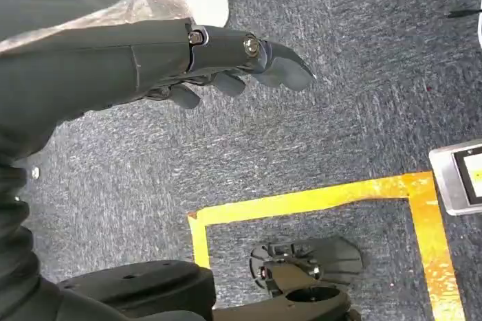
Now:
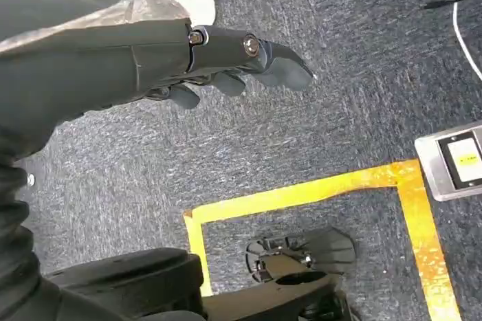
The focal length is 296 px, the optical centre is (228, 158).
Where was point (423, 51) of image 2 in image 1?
[442, 61]
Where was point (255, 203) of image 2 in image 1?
[261, 207]
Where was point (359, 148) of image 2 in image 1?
[370, 157]
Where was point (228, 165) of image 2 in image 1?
[235, 168]
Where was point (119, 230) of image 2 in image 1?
[122, 228]
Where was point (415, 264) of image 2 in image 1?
[424, 279]
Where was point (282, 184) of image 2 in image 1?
[290, 190]
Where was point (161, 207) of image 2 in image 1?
[166, 206]
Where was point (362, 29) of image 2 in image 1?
[379, 36]
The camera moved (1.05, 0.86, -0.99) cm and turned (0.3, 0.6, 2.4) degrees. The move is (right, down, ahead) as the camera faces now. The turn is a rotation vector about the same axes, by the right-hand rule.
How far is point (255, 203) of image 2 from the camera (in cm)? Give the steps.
Same point in image 1: (261, 207)
Lens distortion: small
Without the rotation = (261, 207) rotated by (-0.3, -0.6, -2.4) degrees = (260, 207)
Parallax in x = 260 - 255 = 5 px, too small to triangulate
Estimated depth ≈ 66.5 cm
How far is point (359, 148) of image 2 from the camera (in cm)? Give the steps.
Same point in image 1: (370, 157)
Lens distortion: small
Without the rotation = (370, 157) rotated by (-0.3, -0.6, -2.4) degrees = (366, 153)
Parallax in x = 366 - 359 = 7 px, too small to triangulate
Estimated depth ≈ 57.2 cm
